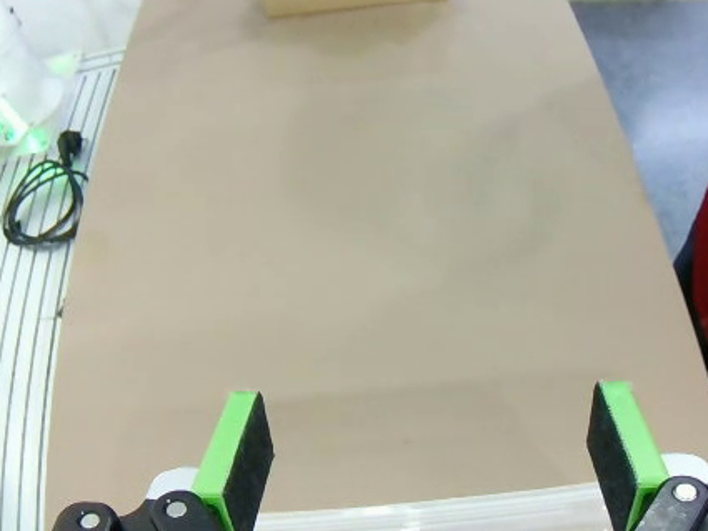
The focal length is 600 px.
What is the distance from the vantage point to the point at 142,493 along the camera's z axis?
477 mm

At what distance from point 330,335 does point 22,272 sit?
1.714ft

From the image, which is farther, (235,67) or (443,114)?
(235,67)

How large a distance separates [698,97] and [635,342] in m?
1.641

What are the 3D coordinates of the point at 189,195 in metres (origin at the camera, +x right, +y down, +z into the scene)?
(-0.175, -0.072, 0.625)

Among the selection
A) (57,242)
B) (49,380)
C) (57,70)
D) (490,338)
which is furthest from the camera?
(57,70)

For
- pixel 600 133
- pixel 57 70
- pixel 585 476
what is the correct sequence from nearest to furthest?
pixel 585 476 < pixel 600 133 < pixel 57 70

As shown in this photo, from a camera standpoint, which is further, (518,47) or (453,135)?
(518,47)

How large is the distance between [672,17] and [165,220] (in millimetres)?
2076

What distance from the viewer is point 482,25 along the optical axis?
2.274 feet

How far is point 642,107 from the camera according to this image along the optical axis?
171.9 centimetres

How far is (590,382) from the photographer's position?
469mm

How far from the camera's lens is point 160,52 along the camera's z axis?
75.2 centimetres

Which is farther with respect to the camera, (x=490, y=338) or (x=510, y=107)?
(x=510, y=107)

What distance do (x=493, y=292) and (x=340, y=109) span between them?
27.3 cm

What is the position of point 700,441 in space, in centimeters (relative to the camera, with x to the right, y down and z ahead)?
(27.8, 14.9, 42.5)

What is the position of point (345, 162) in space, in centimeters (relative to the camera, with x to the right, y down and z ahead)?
(-0.9, -10.5, 61.5)

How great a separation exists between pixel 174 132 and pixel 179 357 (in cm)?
27.7

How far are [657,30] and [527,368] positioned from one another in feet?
6.300

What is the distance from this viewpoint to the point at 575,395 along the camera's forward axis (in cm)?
46.6

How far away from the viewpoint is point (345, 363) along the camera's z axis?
51.1 cm

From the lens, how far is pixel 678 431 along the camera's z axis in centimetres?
43.4

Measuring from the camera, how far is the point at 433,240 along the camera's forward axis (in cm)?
55.5
